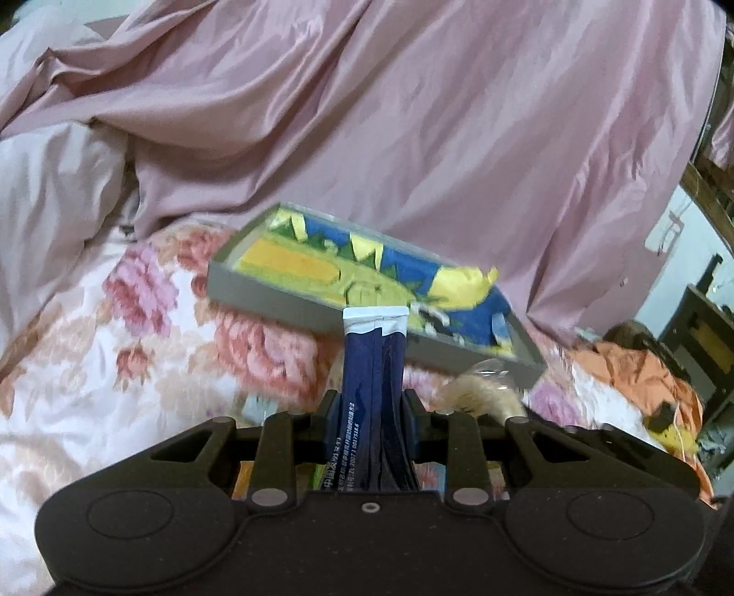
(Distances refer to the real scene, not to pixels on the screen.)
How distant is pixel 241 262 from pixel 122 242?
7.52 inches

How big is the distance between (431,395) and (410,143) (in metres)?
0.422

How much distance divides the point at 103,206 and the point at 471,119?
553 mm

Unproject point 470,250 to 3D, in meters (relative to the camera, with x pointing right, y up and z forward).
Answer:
(0.195, 0.129, 0.644)

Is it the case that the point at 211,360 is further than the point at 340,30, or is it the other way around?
the point at 340,30

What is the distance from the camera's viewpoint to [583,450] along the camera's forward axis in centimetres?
6.9

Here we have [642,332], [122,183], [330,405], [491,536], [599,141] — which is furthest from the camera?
[642,332]

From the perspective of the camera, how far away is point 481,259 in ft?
2.174

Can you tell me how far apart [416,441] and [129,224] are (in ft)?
1.524

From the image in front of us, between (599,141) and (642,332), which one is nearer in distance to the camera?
(599,141)

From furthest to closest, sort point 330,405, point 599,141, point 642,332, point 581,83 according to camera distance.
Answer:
point 642,332 > point 599,141 > point 581,83 > point 330,405

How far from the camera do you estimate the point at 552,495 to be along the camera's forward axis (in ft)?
0.178

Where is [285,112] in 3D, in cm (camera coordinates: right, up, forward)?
(-11.7, 28.0, 40.1)

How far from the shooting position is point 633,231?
0.555 meters

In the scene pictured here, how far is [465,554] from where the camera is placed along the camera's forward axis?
4.4 centimetres

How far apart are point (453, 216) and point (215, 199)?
0.402 m

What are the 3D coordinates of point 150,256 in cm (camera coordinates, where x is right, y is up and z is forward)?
(-23.5, 6.3, 30.7)

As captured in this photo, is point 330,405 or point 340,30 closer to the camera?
point 330,405

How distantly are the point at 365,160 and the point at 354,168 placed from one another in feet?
0.079

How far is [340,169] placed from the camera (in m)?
0.553

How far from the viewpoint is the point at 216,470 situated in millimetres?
69

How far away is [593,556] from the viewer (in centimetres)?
3.7

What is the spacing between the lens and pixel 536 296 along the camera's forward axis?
69.5 cm
